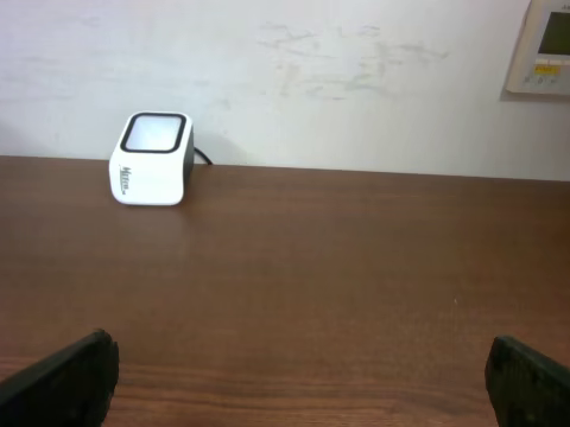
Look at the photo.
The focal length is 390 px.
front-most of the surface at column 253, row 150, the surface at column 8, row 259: the surface at column 8, row 259
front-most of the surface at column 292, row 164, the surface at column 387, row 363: the surface at column 387, row 363
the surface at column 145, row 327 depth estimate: 32.3 cm
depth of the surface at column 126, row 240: 43.5 cm
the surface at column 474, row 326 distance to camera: 33.5 cm
